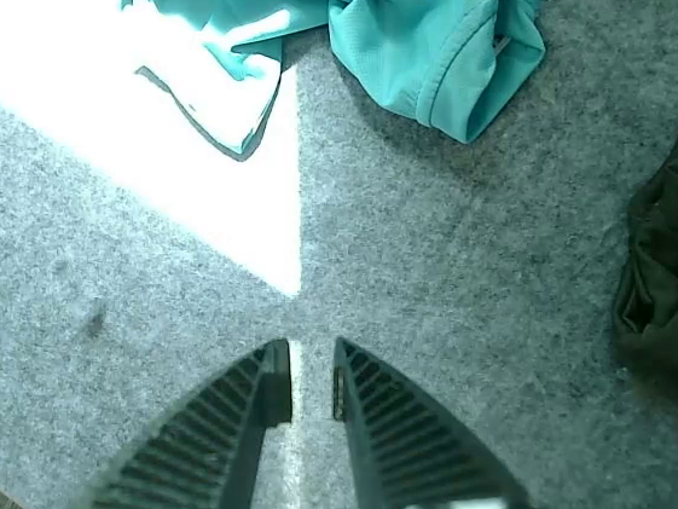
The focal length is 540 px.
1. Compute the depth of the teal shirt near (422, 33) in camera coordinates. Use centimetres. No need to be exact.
25 cm.
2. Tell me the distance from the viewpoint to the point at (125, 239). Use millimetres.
289 mm.
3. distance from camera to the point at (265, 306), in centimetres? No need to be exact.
28 cm.
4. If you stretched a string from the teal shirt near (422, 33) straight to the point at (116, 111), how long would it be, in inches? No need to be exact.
7 in.
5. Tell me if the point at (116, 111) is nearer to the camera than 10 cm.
No.
